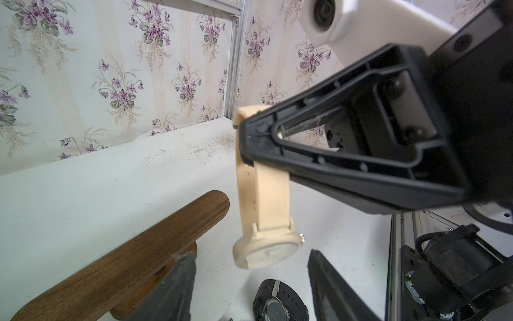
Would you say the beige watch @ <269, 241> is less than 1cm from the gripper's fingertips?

no

